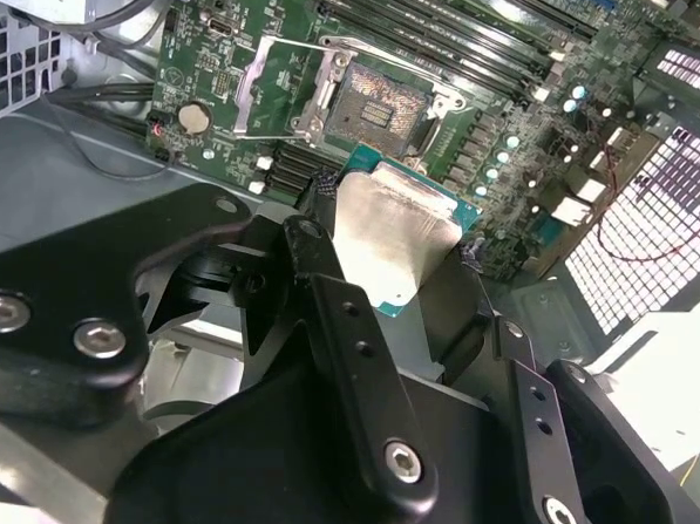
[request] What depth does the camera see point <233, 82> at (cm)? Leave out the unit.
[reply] 30.4
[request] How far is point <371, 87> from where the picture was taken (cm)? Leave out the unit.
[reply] 29.8
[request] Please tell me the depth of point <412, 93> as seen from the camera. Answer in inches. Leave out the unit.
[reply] 11.8
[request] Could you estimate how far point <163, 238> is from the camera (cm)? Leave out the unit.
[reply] 8.3
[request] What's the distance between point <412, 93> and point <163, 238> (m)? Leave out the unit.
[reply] 0.253
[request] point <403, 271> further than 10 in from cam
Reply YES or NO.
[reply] NO
